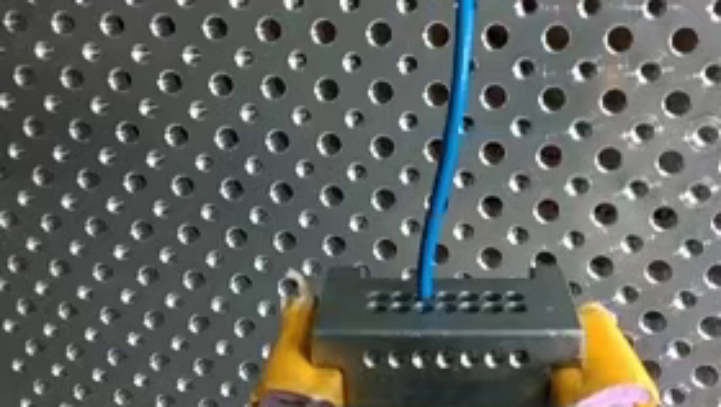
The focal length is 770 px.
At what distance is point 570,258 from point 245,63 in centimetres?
13.7

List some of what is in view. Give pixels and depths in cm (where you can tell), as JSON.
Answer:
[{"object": "grey connector", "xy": [444, 325], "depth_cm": 12.4}, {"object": "blue cable", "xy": [449, 145]}]

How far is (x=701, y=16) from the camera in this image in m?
0.236

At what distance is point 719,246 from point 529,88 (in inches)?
3.37

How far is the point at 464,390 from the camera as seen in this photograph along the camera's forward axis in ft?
0.407

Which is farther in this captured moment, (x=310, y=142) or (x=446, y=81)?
(x=310, y=142)

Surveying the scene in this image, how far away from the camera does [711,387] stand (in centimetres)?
27.6

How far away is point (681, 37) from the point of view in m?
0.243

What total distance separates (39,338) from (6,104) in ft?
0.341

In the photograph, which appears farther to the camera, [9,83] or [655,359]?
[9,83]

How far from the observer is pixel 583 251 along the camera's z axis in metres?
0.272

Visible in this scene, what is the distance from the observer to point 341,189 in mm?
291

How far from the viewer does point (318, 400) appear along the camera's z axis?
120 mm

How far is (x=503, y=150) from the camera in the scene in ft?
0.892

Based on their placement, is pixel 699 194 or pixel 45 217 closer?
pixel 699 194

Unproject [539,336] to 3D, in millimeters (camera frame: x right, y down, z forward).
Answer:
(28, 21, 121)

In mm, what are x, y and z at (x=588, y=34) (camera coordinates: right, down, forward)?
(74, -55, 247)

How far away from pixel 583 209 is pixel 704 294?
5.3 centimetres
